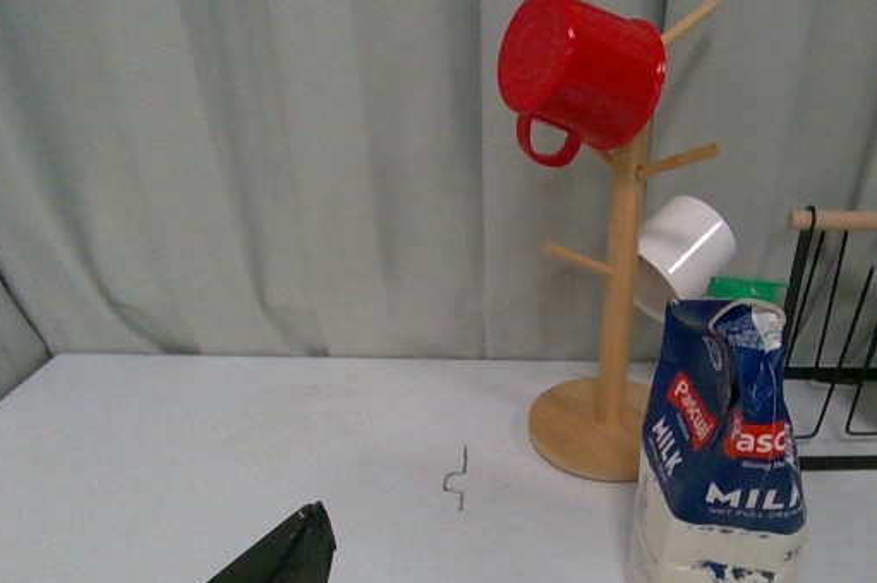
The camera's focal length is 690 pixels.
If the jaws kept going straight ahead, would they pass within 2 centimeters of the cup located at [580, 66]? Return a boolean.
false

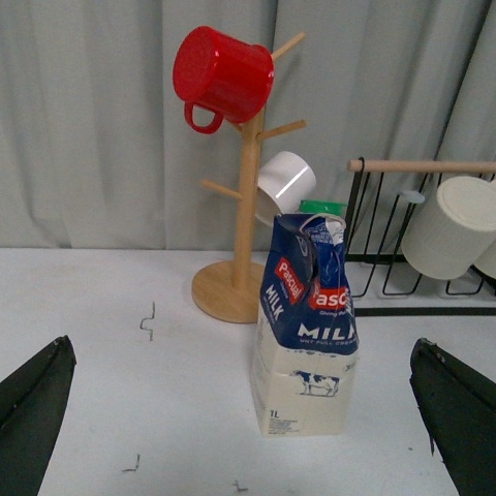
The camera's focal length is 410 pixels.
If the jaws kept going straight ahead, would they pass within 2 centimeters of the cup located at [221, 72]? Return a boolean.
false

